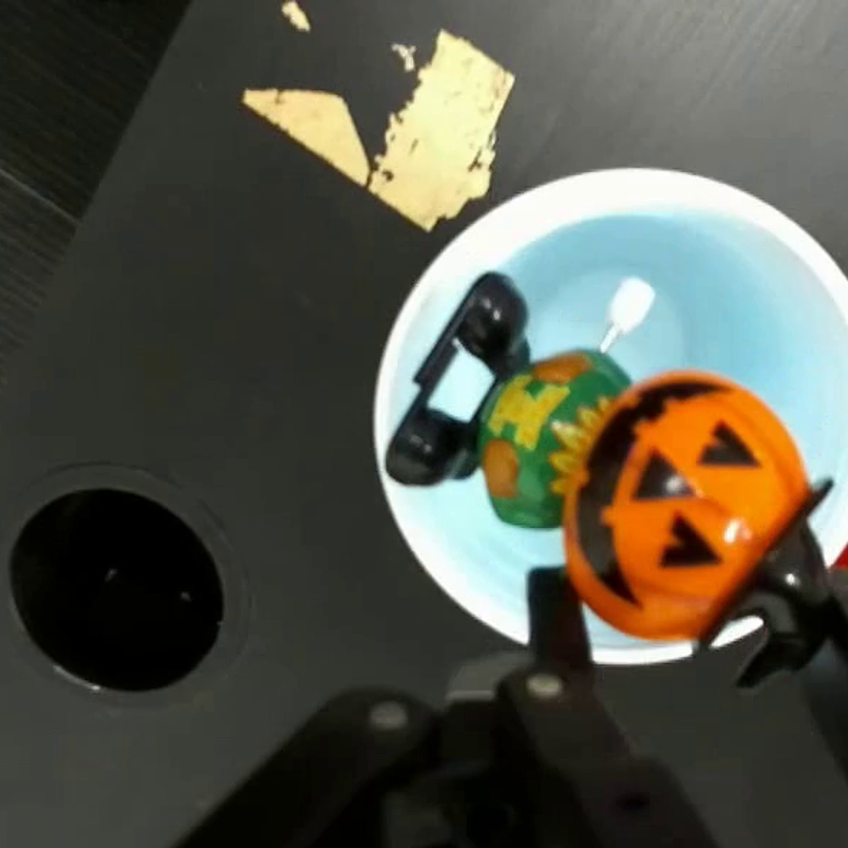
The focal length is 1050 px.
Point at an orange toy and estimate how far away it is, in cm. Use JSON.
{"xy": [690, 490], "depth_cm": 14.9}
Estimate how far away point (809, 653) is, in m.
0.161
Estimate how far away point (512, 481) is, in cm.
17.6
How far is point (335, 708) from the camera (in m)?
0.120
